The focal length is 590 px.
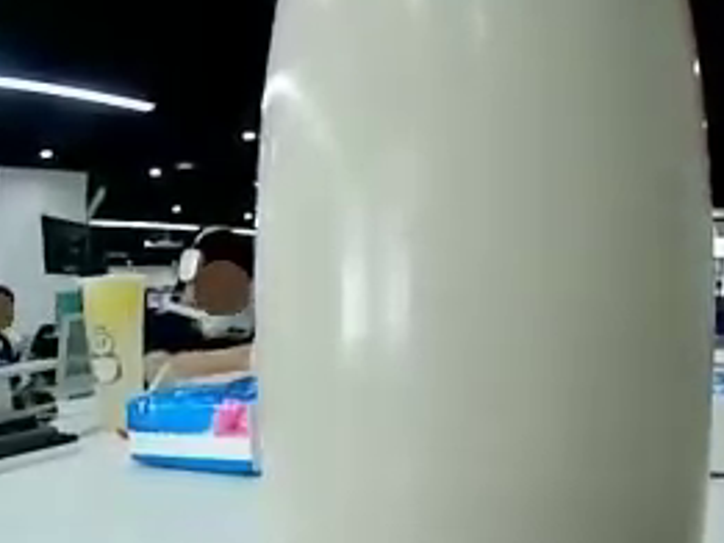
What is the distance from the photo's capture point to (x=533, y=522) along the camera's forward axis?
0.188ft

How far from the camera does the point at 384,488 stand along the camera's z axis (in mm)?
62

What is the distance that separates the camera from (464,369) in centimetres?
6.0

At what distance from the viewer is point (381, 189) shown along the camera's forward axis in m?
0.065

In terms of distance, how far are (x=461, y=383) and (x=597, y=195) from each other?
0.083 feet

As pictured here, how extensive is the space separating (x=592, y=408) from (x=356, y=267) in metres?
0.030

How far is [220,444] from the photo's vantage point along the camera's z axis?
16.26 inches

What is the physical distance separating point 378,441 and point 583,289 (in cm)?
2.8

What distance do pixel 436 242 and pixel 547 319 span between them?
0.047 feet

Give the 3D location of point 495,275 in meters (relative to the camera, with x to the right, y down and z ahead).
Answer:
(0.014, 0.000, 0.060)

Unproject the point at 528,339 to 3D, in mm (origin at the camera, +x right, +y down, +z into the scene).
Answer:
(17, 7, 59)

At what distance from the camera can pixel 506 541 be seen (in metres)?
0.057

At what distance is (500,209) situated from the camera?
0.199 feet

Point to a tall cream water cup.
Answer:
(489, 358)

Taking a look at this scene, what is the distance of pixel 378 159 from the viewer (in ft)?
0.216
